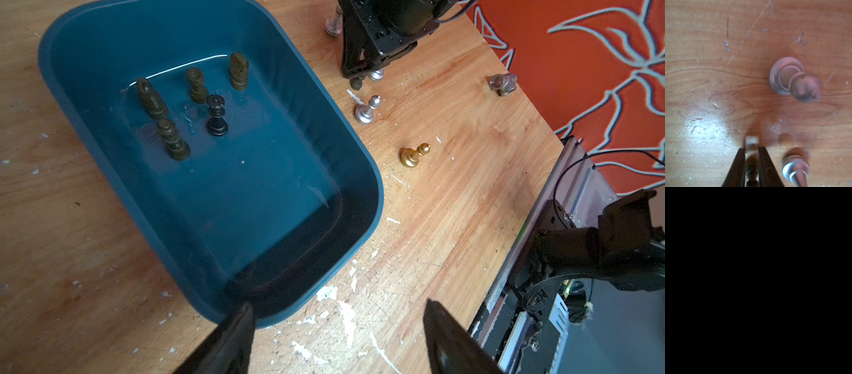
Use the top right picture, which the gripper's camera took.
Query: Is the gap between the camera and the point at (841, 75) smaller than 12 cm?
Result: yes
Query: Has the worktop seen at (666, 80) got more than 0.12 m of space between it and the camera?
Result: no
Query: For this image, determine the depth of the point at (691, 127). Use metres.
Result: Estimated at 0.092 m.
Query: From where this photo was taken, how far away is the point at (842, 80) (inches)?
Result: Estimated at 3.5 in.
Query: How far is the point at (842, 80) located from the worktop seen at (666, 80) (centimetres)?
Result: About 13.5 cm, straight-line.
